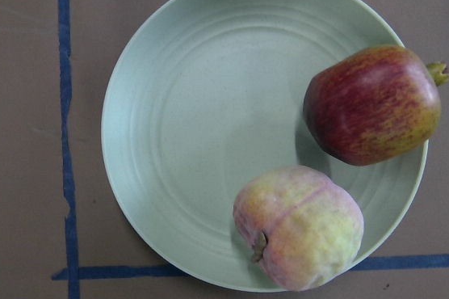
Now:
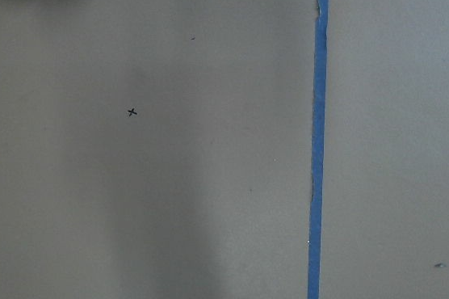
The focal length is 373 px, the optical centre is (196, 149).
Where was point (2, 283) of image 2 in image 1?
out of view
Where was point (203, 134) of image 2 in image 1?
out of view
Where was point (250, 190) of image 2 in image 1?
out of view
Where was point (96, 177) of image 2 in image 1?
out of view
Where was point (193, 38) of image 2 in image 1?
out of view
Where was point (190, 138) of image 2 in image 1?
out of view
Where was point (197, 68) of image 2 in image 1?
out of view
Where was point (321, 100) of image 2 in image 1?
out of view
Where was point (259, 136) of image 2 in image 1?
out of view
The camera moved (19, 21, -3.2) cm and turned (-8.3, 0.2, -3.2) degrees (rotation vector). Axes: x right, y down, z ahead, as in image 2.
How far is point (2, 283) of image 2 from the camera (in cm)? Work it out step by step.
In image 1: out of view, so can't triangulate
Depth by eye ≈ 37.2 cm
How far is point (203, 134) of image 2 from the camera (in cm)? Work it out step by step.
In image 1: out of view, so can't triangulate
Depth by eye ≈ 33.9 cm
